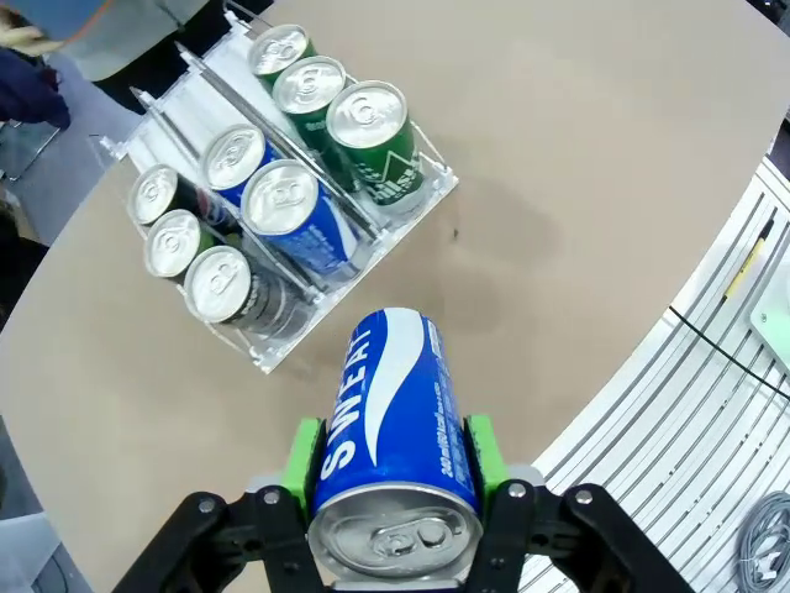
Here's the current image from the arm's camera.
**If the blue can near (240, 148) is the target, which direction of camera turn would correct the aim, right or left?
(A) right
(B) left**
B

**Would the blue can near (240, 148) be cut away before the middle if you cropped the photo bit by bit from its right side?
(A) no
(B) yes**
A

